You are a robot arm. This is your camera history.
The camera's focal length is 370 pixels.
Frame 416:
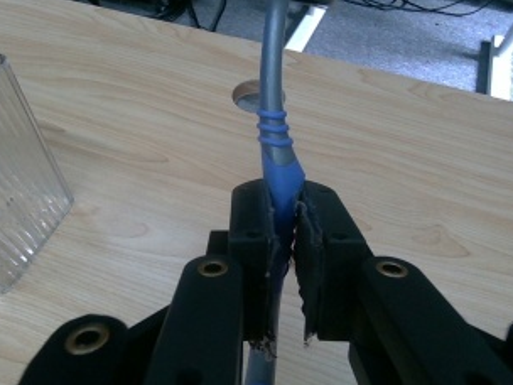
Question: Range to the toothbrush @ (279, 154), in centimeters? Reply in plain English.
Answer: It's 9.7 cm away.

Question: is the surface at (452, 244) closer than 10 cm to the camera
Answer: No.

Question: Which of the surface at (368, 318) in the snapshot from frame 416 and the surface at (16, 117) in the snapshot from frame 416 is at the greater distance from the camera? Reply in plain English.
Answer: The surface at (16, 117) in the snapshot from frame 416.

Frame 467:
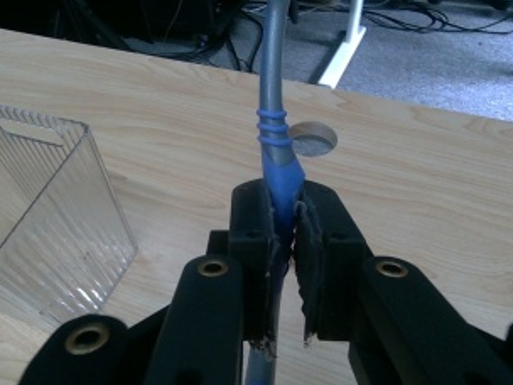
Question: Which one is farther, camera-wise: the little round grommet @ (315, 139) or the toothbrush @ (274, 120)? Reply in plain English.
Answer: My answer is the little round grommet.

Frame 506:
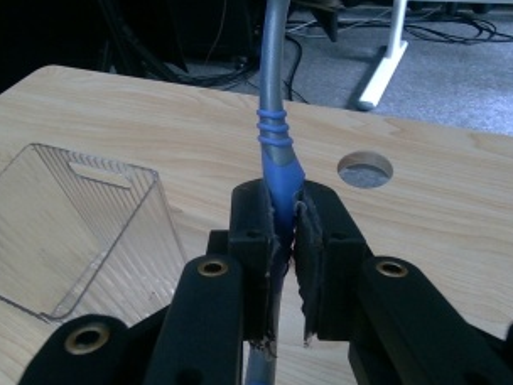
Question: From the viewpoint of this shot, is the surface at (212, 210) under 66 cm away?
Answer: Yes.

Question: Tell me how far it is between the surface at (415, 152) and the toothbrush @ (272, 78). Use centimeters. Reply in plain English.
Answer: They're about 29.4 cm apart.

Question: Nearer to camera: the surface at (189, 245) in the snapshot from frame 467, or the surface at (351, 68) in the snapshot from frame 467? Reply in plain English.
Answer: The surface at (189, 245) in the snapshot from frame 467 is in front.

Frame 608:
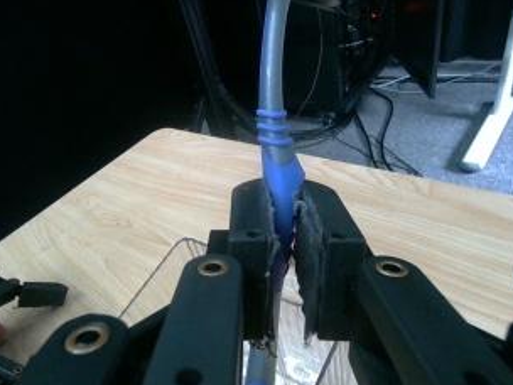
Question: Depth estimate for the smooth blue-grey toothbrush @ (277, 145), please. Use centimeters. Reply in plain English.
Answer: About 9.7 cm.

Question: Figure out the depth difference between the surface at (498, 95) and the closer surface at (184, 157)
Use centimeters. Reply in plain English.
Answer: The surface at (498, 95) sits 86.8 cm further back.

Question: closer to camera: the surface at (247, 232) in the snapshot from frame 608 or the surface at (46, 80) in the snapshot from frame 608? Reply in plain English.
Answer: The surface at (247, 232) in the snapshot from frame 608, by the look of it.

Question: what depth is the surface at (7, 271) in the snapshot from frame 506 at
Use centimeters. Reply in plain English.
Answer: It's about 24.3 cm away.

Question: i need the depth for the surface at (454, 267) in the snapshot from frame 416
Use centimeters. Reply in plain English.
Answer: It's 24.6 cm away.

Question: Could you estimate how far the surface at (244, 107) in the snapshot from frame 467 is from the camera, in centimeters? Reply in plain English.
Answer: Roughly 38.6 cm.

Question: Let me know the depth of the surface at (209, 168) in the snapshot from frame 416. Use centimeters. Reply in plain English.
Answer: 28.8 cm or so.

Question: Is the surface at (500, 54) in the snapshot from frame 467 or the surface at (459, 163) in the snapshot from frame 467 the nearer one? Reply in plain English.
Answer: The surface at (459, 163) in the snapshot from frame 467, I think.

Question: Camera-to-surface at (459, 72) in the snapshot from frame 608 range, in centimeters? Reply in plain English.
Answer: Roughly 179.4 cm from the viewpoint.

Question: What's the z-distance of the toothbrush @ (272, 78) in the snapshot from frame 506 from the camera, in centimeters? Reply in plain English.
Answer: I'd say 9.6 cm.

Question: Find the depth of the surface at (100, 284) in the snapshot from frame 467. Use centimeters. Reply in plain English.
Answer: 23.8 cm, roughly.

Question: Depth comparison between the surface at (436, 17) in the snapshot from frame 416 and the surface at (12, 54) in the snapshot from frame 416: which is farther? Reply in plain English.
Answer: The surface at (436, 17) in the snapshot from frame 416 lies farther out.

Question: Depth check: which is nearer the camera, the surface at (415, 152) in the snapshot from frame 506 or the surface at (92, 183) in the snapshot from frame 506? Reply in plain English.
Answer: That's the surface at (92, 183) in the snapshot from frame 506.

